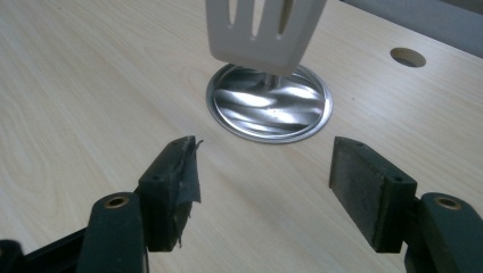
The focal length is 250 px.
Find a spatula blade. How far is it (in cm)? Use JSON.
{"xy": [264, 31], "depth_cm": 16.3}
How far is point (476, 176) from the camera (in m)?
0.242
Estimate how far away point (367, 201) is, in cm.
7.7
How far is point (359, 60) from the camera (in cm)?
35.0
